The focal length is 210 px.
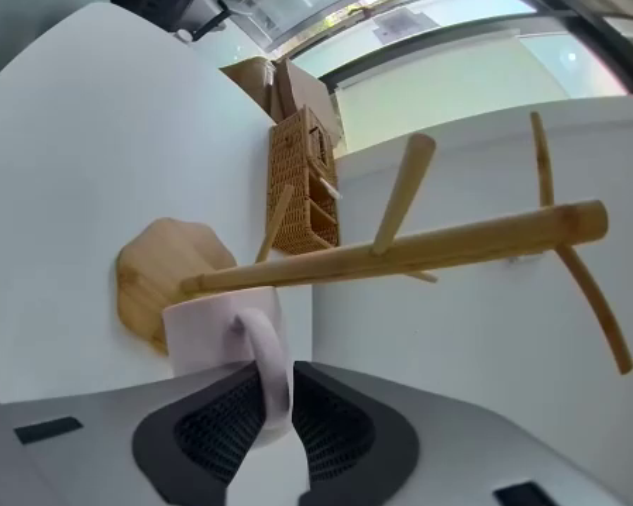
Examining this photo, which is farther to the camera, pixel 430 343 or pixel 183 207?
pixel 430 343

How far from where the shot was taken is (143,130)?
0.628ft

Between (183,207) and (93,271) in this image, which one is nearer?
(93,271)

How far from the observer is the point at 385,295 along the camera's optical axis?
550mm

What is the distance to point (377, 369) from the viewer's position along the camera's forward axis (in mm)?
507

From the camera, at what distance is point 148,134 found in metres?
0.198

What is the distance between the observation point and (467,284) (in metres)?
0.465

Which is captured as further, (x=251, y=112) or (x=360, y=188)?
(x=360, y=188)

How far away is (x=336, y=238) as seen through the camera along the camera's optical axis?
16.84 inches

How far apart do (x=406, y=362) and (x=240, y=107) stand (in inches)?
27.17

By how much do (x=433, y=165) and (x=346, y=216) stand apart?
290 mm

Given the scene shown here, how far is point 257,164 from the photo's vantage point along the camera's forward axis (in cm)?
38.7

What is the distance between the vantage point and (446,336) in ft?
1.502

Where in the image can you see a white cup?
[214,331]

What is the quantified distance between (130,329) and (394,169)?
0.688 metres

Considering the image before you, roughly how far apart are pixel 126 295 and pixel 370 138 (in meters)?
1.160

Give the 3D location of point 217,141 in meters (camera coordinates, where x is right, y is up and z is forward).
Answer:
(-0.156, 0.187, 0.304)

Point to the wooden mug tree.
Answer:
(396, 253)

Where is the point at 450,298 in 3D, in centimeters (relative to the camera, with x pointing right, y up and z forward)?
(32.4, -10.4, 47.6)
